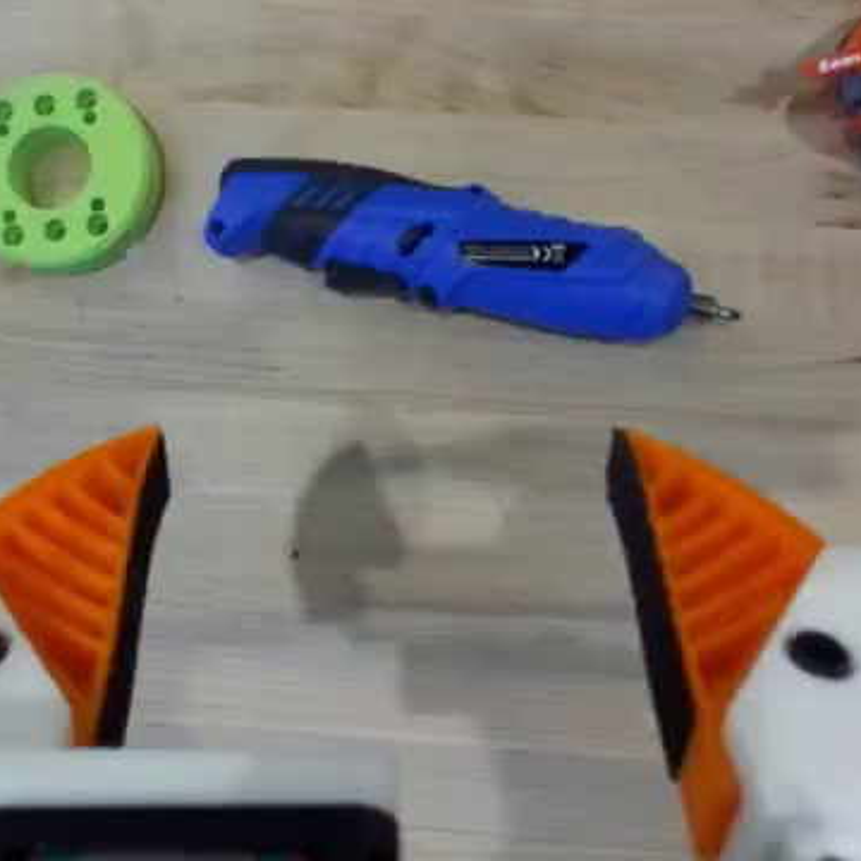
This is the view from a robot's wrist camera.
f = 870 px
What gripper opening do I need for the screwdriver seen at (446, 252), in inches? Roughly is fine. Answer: Approximately 2 in.
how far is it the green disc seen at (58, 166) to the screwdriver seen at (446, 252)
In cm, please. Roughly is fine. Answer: Approximately 19 cm.
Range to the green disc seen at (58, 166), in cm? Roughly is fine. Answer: Approximately 40 cm.
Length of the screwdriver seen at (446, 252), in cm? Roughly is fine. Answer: Approximately 20 cm.
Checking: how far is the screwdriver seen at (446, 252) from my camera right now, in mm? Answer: Approximately 352 mm.
